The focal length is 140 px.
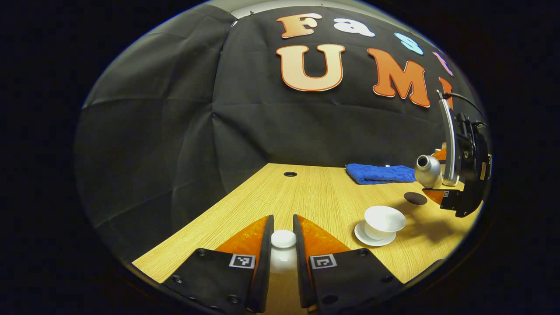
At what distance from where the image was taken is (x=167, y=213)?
35.1cm

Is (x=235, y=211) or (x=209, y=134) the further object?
(x=209, y=134)

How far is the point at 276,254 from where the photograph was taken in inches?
3.29

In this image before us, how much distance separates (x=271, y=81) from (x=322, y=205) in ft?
1.974

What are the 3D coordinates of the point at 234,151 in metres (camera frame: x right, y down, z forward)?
(-0.233, -0.053, 0.670)

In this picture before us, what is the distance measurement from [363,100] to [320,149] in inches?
13.20

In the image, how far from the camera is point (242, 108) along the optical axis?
59.6 cm

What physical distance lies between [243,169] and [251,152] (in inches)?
4.56

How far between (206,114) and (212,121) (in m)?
0.057

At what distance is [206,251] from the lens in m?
0.061

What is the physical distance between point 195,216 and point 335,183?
60.8 centimetres

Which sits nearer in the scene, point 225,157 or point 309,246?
point 309,246

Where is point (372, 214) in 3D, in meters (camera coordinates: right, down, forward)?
(0.164, 0.109, 0.195)

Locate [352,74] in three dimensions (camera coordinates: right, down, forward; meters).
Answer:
(0.320, -0.442, 0.450)

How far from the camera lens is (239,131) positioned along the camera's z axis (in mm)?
638

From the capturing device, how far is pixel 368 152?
1.900ft

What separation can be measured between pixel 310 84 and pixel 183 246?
2.386 feet

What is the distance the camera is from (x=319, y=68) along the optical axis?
48.3 cm

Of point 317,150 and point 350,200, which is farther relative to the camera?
point 317,150

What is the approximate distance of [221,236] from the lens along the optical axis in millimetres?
201

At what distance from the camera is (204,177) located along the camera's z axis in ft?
1.892

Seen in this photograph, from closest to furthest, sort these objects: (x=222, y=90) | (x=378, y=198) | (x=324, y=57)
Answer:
(x=378, y=198) → (x=324, y=57) → (x=222, y=90)

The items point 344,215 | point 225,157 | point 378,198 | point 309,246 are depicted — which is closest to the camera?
point 309,246
